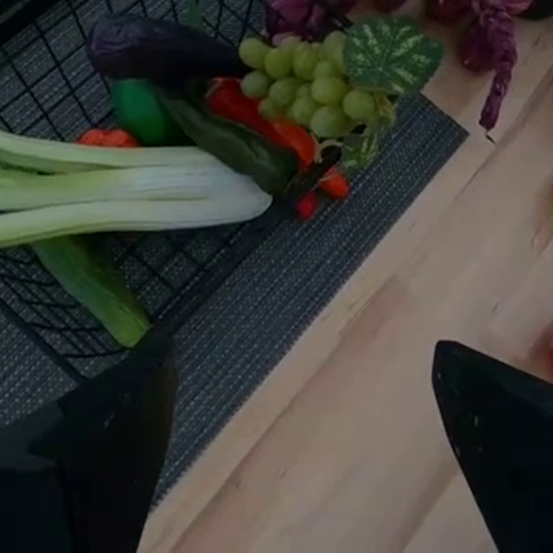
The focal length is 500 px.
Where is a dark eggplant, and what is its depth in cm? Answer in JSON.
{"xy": [158, 51], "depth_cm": 32.9}
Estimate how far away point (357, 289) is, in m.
0.42
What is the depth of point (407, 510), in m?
0.39
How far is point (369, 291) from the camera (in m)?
0.42
